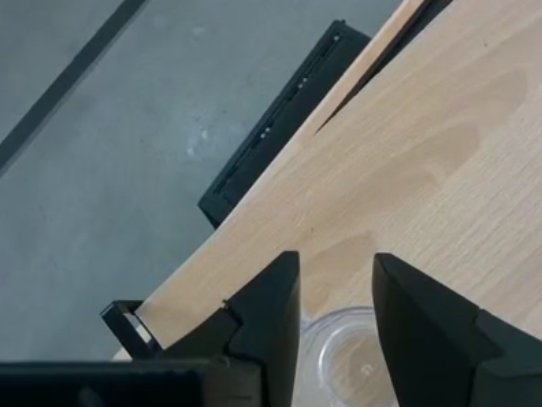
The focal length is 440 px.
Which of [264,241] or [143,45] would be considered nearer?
[264,241]

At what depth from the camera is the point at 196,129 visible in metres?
1.315

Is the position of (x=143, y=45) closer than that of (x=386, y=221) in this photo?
No

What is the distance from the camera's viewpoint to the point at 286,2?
134.7 centimetres

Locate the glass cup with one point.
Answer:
(355, 363)

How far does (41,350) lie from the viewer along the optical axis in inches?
50.70

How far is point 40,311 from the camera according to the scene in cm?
131.4

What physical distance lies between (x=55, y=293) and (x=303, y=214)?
1.216 meters

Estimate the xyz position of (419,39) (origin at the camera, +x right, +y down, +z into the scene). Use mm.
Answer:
(112, -124, 324)

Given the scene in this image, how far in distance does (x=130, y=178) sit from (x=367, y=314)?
1157mm

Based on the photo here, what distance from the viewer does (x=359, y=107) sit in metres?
0.321

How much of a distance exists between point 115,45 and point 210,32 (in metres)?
0.329

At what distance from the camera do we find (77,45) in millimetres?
1512

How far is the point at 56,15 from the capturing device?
1.567m

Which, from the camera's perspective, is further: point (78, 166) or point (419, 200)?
point (78, 166)

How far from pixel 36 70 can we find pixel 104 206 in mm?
582

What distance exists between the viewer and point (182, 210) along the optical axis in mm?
1264

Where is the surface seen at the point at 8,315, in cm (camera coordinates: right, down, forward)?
(-76.4, 32.8, 134.0)
